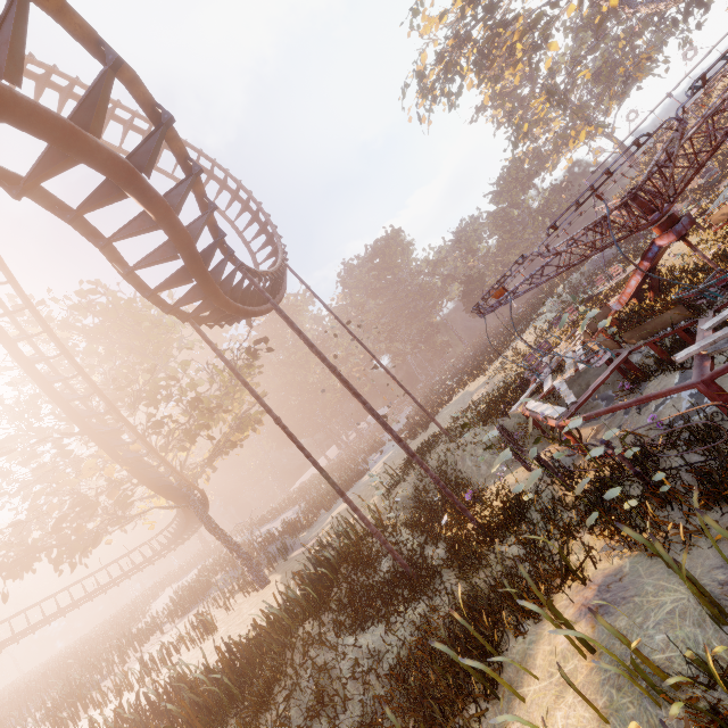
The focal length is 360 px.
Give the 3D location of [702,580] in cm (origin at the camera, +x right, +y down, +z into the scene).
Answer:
(390, 250, 420)

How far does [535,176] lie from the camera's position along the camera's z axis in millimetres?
54719

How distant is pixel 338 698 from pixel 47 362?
1548 centimetres

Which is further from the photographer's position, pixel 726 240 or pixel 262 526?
pixel 262 526

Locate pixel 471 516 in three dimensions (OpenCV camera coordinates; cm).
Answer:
(274, 389, 927)

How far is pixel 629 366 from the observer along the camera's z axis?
9352mm

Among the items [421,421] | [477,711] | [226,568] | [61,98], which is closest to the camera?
[477,711]

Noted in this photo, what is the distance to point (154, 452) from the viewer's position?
1636cm

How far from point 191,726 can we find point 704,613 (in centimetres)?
1220

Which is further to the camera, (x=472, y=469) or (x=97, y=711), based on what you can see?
(x=97, y=711)

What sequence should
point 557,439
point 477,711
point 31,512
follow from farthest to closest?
point 31,512, point 557,439, point 477,711

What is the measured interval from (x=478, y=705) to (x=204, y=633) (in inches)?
731

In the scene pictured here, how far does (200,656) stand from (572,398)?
58.5 ft

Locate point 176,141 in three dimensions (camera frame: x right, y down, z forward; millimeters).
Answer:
(-3233, -3842, 6289)

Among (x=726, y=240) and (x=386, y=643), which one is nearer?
(x=386, y=643)

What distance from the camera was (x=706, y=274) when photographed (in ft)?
33.6

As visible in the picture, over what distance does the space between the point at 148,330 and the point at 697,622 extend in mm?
22745

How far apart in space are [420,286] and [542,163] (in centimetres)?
2513

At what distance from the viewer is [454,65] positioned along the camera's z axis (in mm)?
31031

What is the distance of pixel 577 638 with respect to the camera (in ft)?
14.5

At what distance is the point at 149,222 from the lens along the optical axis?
20.6ft

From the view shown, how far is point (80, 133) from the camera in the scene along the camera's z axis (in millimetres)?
4277

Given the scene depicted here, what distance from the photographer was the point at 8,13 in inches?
141
